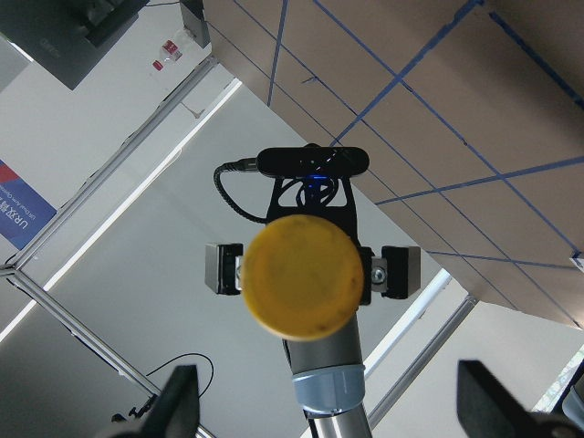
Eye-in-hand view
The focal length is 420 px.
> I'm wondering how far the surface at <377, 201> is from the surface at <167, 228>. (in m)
1.509m.
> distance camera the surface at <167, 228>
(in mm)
2484mm.
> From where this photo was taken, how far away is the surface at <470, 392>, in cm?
13.5cm.
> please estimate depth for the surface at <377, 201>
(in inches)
53.8in.
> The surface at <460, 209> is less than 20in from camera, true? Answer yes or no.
No.
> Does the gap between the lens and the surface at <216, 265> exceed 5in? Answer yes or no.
Yes.
